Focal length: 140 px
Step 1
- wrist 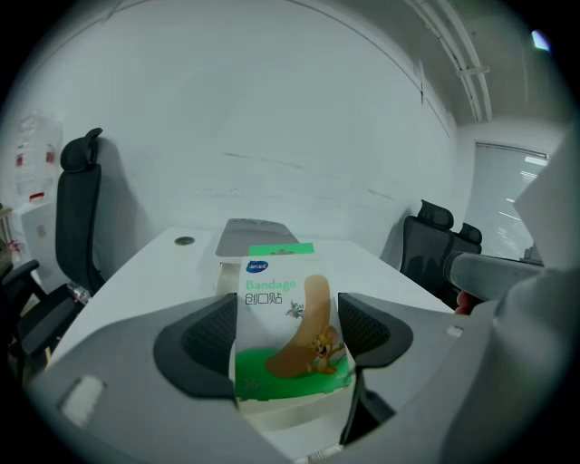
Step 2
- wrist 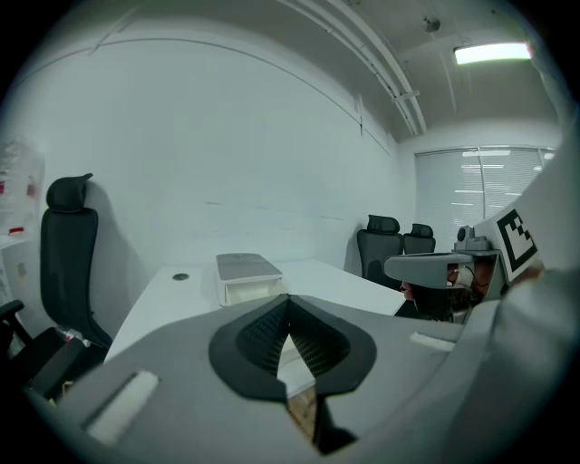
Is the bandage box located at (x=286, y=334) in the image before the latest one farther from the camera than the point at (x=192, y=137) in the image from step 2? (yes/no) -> no
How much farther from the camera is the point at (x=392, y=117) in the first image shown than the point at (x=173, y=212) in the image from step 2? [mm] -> 78
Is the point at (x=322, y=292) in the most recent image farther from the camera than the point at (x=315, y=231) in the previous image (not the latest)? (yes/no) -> no
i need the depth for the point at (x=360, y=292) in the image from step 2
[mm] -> 491
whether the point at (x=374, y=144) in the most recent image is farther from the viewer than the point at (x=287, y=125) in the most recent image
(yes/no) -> yes
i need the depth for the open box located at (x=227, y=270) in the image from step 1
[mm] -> 240
